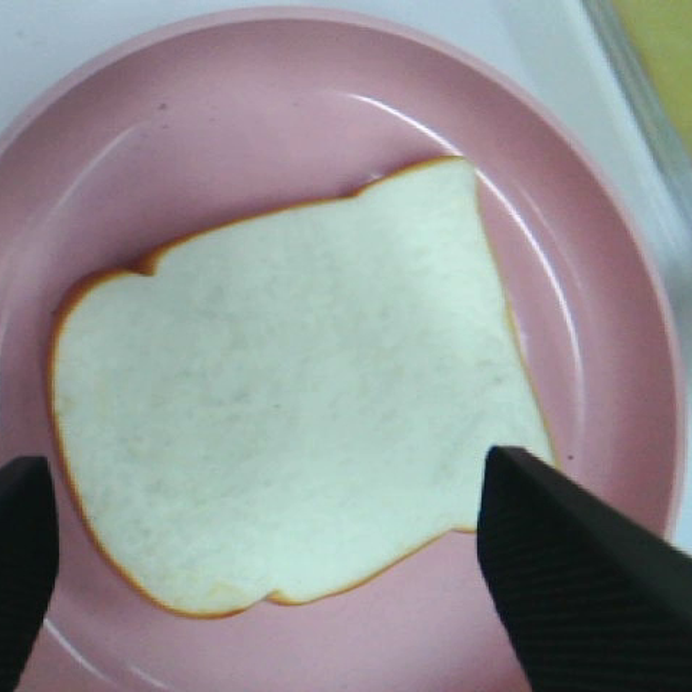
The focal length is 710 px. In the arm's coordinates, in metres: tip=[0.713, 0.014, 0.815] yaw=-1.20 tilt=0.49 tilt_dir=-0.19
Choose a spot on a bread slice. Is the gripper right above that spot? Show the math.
Bread slice: at (281, 404)
Where the gripper would land: (192, 450)
Offset right in the image: about 0.023 m
Offset up in the image: about 0.012 m
Image right, in the arm's axes = (cos(yaw), sin(yaw)) = (cos(-1.20), sin(-1.20)) = (0.362, -0.932)
Image up, in the arm's axes = (-sin(yaw), cos(yaw)) = (0.932, 0.362)
Move = offset right * image right + offset up * image up = 0.023 * (0.362, -0.932) + 0.012 * (0.932, 0.362) = (0.020, -0.017) m
Target = tip + move = (0.713, 0.014) + (0.020, -0.017) = (0.733, -0.003) m
Length of the move = sqrt(0.020^2 + (-0.017)^2) = 0.026 m
Lined up (within 0.02 m)? 0.026 >= 0.02, so no
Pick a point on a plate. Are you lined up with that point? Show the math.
Plate: at (219, 118)
Where the gripper would land: (192, 450)
Offset right in the image: about 0.010 m
Offset up in the image: about 0.091 m
Image right, in the arm's axes = (cos(yaw), sin(yaw)) = (cos(-1.20), sin(-1.20)) = (0.362, -0.932)
Image up, in the arm's axes = (-sin(yaw), cos(yaw)) = (0.932, 0.362)
Move = offset right * image right + offset up * image up = 0.010 * (0.362, -0.932) + 0.091 * (0.932, 0.362) = (0.088, 0.024) m
Target = tip + move = (0.713, 0.014) + (0.088, 0.024) = (0.801, 0.038) m
Length of the move = sqrt(0.088^2 + 0.024^2) = 0.091 m
Lined up (within 0.02 m)? 0.091 >= 0.02, so no
